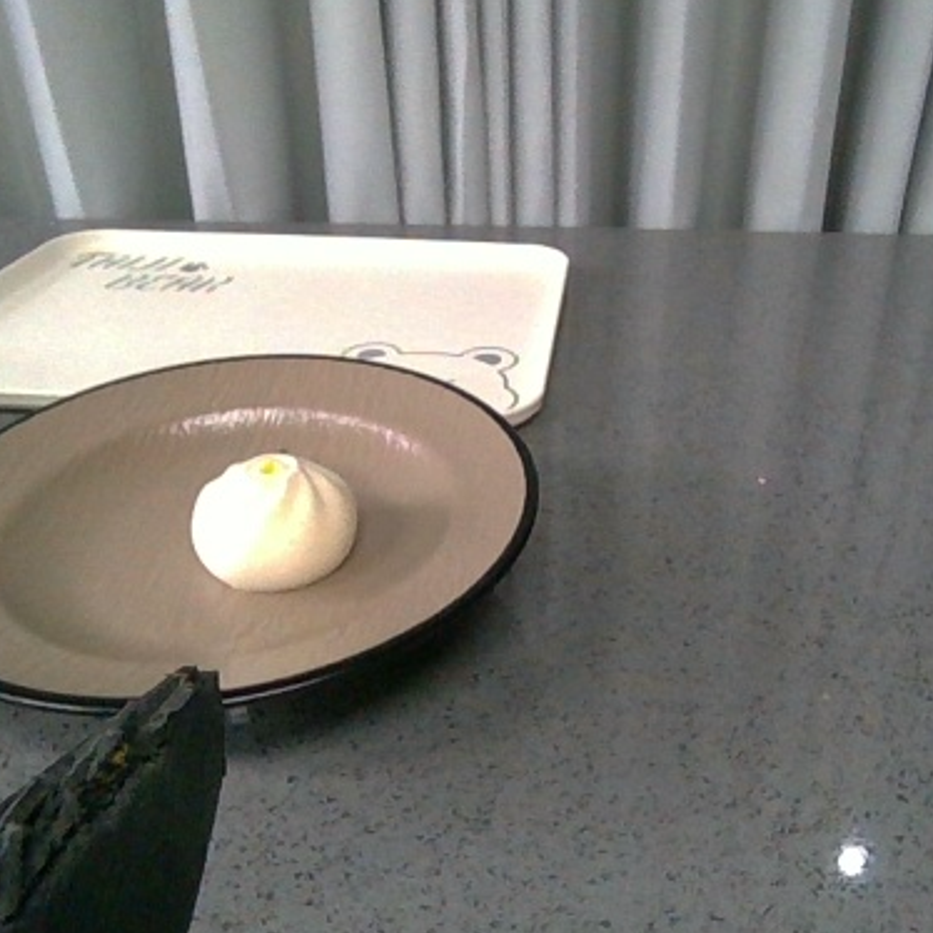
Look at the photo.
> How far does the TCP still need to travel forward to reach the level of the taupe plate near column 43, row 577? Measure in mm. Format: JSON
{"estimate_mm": 206}
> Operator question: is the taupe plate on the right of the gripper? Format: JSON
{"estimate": false}
